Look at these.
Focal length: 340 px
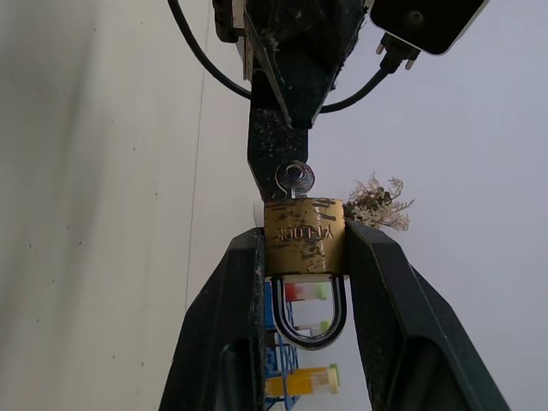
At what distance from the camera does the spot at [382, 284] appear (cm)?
6.9 cm
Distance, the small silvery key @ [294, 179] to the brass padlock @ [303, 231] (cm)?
2.1 cm
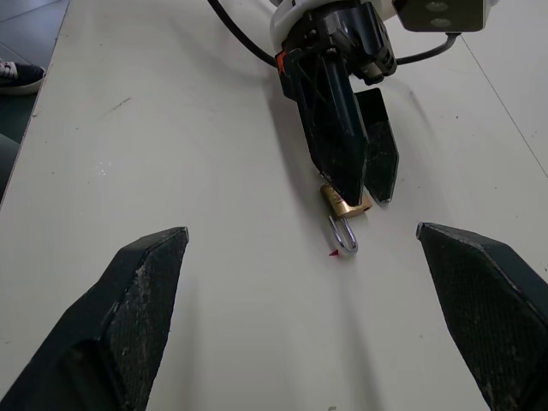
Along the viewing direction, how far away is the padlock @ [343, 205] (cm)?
19.7 cm
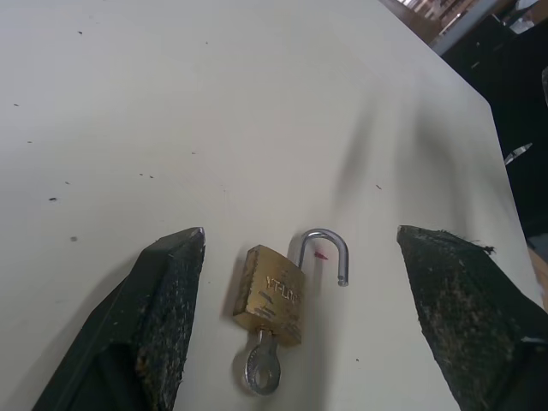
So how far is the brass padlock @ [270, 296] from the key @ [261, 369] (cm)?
2.0 cm
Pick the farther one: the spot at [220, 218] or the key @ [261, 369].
the spot at [220, 218]
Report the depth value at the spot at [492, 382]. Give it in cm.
6.1 cm
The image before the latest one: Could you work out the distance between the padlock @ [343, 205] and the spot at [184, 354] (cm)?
11.5 cm
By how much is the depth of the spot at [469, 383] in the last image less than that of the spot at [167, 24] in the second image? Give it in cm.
17.1 cm
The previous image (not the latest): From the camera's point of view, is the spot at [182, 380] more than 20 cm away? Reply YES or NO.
NO
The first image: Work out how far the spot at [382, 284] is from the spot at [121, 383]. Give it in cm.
22.9 cm
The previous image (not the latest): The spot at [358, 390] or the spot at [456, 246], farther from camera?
the spot at [358, 390]
